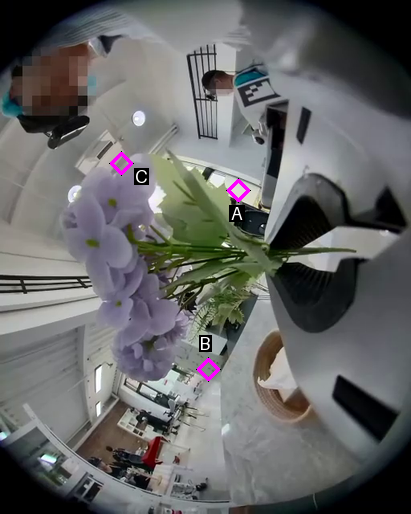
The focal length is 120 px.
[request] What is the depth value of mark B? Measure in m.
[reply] 2.51
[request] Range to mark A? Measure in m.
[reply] 3.75
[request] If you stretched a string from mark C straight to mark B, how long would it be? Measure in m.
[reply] 6.94
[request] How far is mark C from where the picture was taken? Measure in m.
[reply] 3.07
